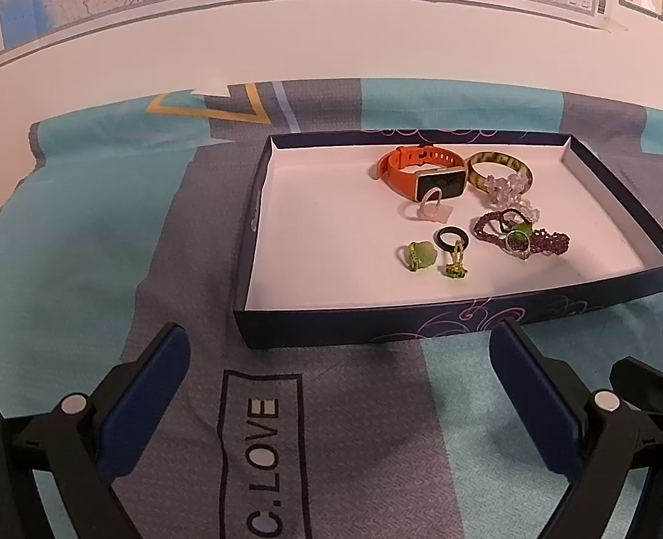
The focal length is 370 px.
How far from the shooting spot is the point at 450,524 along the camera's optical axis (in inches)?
4.96

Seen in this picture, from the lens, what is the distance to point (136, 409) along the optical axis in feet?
0.246

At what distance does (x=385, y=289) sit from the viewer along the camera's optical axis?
0.217m

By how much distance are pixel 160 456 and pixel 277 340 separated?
0.085 m

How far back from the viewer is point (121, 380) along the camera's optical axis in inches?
2.99

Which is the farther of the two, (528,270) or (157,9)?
(157,9)

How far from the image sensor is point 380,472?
0.146 metres

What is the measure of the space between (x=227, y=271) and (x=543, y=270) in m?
0.207

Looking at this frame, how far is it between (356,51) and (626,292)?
33.6 centimetres

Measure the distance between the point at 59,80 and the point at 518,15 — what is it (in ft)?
1.846

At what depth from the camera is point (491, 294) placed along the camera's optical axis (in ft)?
0.691

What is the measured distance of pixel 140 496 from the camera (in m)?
0.131

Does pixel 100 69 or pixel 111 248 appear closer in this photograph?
pixel 111 248

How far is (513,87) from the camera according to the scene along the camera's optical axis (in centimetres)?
35.9

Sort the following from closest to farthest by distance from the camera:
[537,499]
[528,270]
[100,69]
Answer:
[537,499], [528,270], [100,69]

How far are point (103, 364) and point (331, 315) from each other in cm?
13.5

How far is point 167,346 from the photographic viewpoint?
0.093 metres

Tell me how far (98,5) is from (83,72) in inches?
3.41

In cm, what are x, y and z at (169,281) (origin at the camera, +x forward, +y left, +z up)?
(22.4, 10.4, -1.0)

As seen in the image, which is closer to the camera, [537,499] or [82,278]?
[537,499]

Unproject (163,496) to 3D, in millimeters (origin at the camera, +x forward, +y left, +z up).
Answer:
(133, 74, -105)

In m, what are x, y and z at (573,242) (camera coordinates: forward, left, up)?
(0.237, -0.182, 0.015)

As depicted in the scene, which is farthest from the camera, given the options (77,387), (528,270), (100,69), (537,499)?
(100,69)
